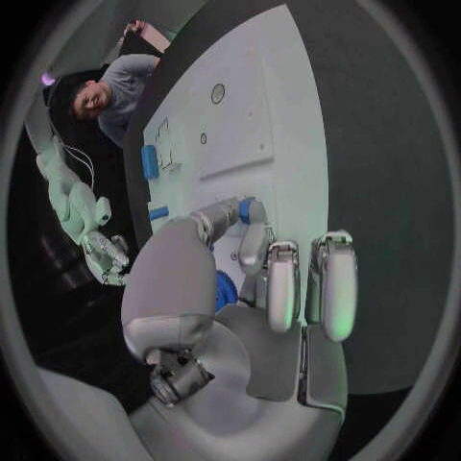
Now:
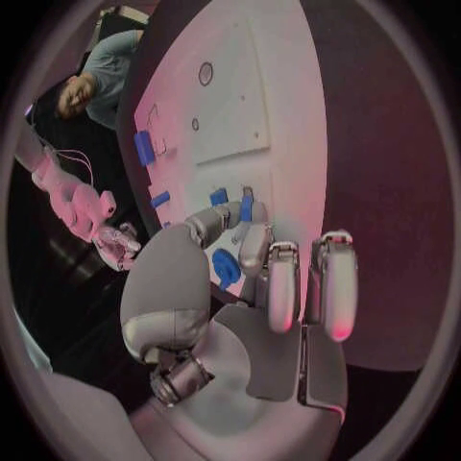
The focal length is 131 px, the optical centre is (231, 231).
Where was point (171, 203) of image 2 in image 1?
[169, 219]
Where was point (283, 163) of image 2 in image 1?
[285, 173]
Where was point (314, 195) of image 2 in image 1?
[316, 202]
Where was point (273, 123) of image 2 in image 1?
[276, 137]
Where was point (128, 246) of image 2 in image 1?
[116, 259]
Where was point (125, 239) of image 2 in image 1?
[114, 250]
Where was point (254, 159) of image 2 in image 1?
[258, 171]
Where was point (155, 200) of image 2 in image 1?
[153, 212]
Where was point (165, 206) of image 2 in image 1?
[163, 220]
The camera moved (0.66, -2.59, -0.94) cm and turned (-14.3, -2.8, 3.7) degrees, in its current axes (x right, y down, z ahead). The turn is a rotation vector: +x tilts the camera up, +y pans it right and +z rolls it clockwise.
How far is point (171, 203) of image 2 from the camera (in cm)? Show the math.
Match in image 1: (169, 219)
Lens distortion: too large to triangulate
Estimated depth ≈ 24.2 cm
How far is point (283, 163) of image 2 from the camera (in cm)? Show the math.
Match in image 1: (285, 173)
Lens distortion: too large to triangulate
Estimated depth ≈ 10.8 cm
